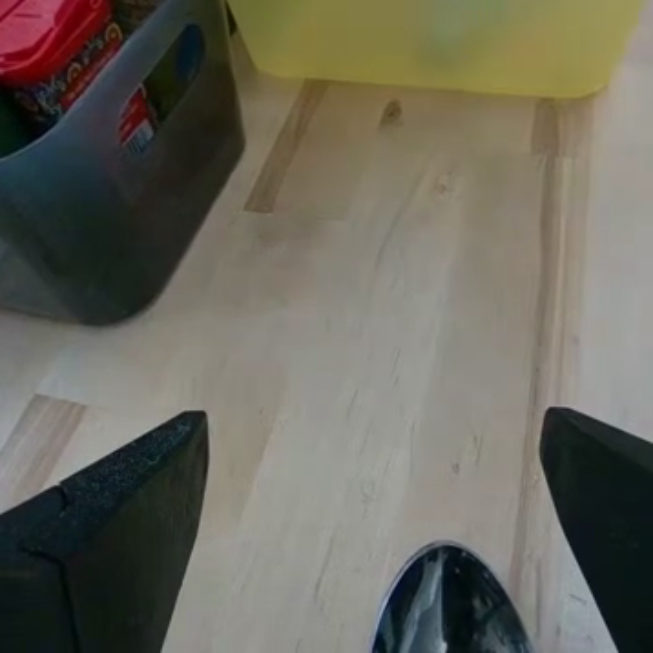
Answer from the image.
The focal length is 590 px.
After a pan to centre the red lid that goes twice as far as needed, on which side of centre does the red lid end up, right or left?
right
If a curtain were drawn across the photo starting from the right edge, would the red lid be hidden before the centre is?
no
